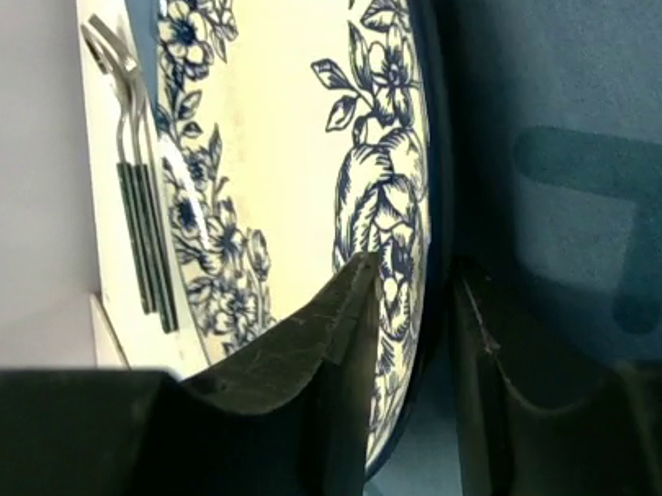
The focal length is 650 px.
Q: Along the direction of approach, how far does the blue-flowered plate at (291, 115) lie ahead of the tips? Roughly is fine. Use a full sentence.
A: The approach-axis offset between the TCP and the blue-flowered plate is 76mm.
Q: If I wanted my jaws lined up with the blue-flowered plate, how far would I slide sideways? Roughly is fine. Use a full sentence.
A: The side offset from the fingertips to the blue-flowered plate works out to 41mm to the left.
